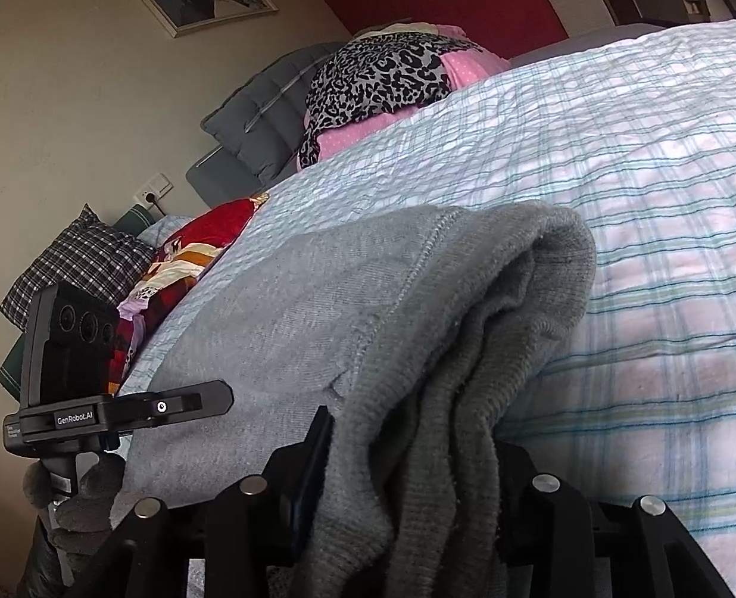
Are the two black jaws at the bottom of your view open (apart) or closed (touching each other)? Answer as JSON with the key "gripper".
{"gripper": "open"}
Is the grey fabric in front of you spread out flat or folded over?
The grey fabric is folded over, with several layers bunched together.
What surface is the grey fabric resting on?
It is resting on a bed with a white and blue plaid cover.
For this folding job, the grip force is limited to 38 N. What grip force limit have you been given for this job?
The grip force limit is 38 N.
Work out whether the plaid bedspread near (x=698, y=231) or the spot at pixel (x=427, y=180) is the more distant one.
The spot at pixel (x=427, y=180) lies farther out.
